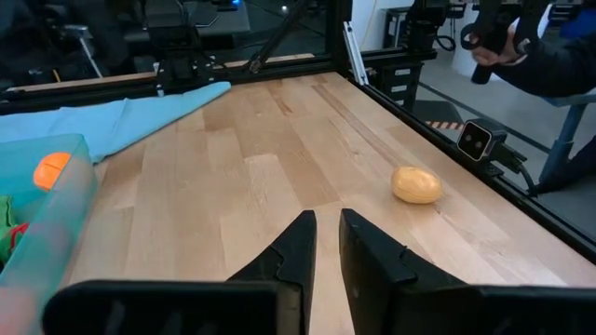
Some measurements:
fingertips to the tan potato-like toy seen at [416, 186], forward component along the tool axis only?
21.4 centimeters

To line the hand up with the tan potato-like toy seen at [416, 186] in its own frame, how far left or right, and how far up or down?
11.8 centimeters right; 7.6 centimeters down

